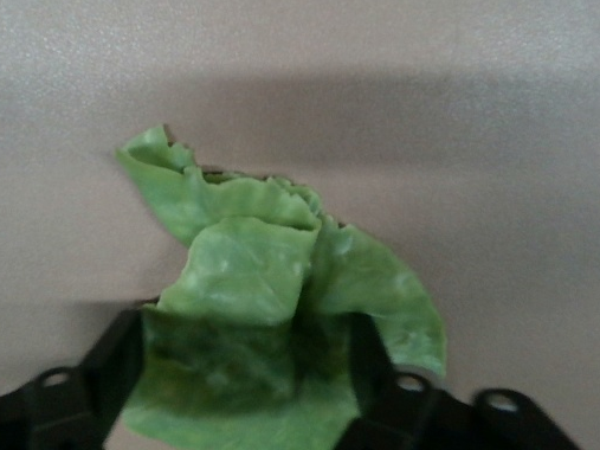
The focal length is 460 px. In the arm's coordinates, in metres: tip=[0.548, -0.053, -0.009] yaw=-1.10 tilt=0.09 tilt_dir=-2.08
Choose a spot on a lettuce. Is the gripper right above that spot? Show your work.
Lettuce: at (245, 370)
Spot straight below the gripper: (245, 344)
Error right in the image ≈ 0.000 m
Error up in the image ≈ 0.005 m (as if seen from straight overhead; perspective puts the point's pixel below the landing spot)
Image right, in the arm's axes = (cos(yaw), sin(yaw)) = (cos(-1.10), sin(-1.10)) = (0.454, -0.891)
Image up, in the arm's axes = (-sin(yaw), cos(yaw)) = (0.891, 0.454)
Move = error right × image right + error up × image up = 0.000 × (0.454, -0.891) + 0.005 × (0.891, 0.454) = (0.004, 0.002) m
Target = tip + move = (0.548, -0.053) + (0.004, 0.002) = (0.552, -0.051) m
Length of the move = √(0.004² + 0.002²) = 0.004 m
Lined up (within 0.02 m)? 0.004 < 0.02, so yes
